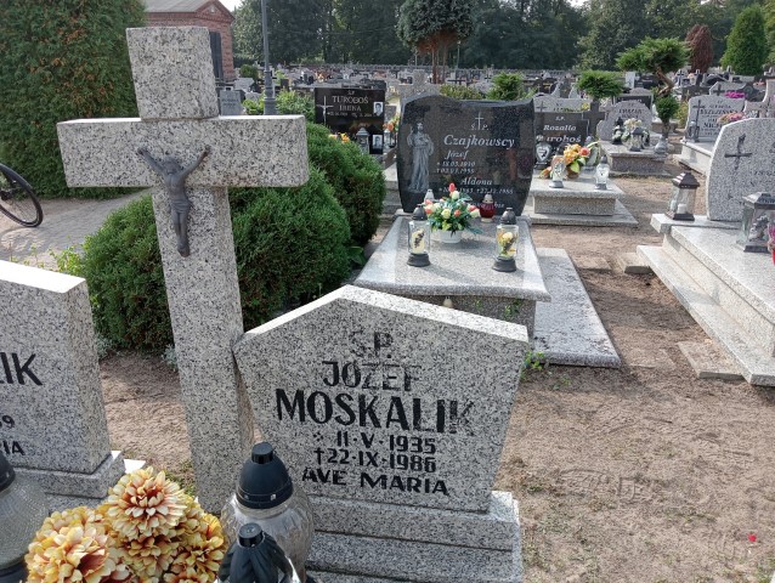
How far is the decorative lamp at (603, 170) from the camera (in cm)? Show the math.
Endpoints: (604, 155), (599, 189)
Actual size ≈ 36.0 cm
Size in the image = √((604 − 599)² + (189 − 155)²) = 34 px
Focal length ≈ 630 px
Depth = focal length × actual size ÷ size in the image = 630 × 36.0 ÷ 34 = 667.1 cm
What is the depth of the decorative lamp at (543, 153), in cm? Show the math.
Endpoints: (543, 139), (543, 168)
Actual size ≈ 36.1 cm
Size in the image = 168 − 139 = 29 px
Depth = focal length × actual size ÷ size in the image = 630 × 36.1 ÷ 29 = 784.2 cm
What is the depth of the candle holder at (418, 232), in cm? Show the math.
Endpoints: (418, 204), (418, 267)
Actual size ≈ 35.2 cm
Size in the image = 267 − 204 = 63 px
Depth = focal length × actual size ÷ size in the image = 630 × 35.2 ÷ 63 = 352.0 cm
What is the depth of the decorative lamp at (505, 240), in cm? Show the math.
Endpoints: (508, 208), (504, 272)
Actual size ≈ 35.5 cm
Size in the image = √((508 − 504)² + (272 − 208)²) = 64 px
Depth = focal length × actual size ÷ size in the image = 630 × 35.5 ÷ 64 = 349.5 cm
